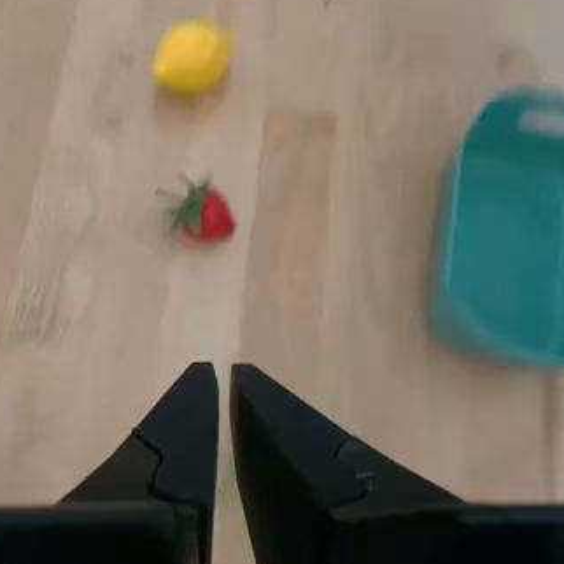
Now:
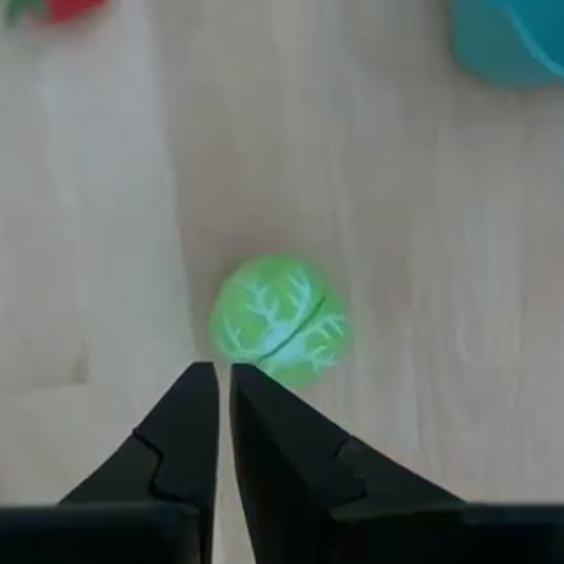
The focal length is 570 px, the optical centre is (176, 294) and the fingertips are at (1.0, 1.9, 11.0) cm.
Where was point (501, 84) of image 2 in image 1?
[458, 351]
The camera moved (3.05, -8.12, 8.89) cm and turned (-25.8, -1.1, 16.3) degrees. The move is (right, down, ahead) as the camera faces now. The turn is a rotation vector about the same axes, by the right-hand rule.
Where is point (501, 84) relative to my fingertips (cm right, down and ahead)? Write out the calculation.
Same point in image 1: (458, 351)
Lens distortion: small
Corrected for the turn = (458, 351) rotated by (25.8, 1.1, -16.3) degrees = (465, -7)
Disparity in y = -7 - 84 = -91 px
Pixels from centre = -7 - 294 = -301 px
Depth = (focal length * move down - pixels from centre * move ahead) / disparity = (570 * (-8.12) - (-301) * 8.89) / (-91) = (-4628.4 - (-2675.89)) / (-91) = -1952.51 / (-91) = 21.5 cm
Right of the camera ~ 12.5 cm
Down from the camera ~ -8.0 cm
From the fingertips = (right, down, depth) - fingertips = (12.5, -8.0, 21.5) - (1.0, 1.9, 11.0) = (11.5, -9.9, 10.5) cm
Is that point where the fingertips would close? no
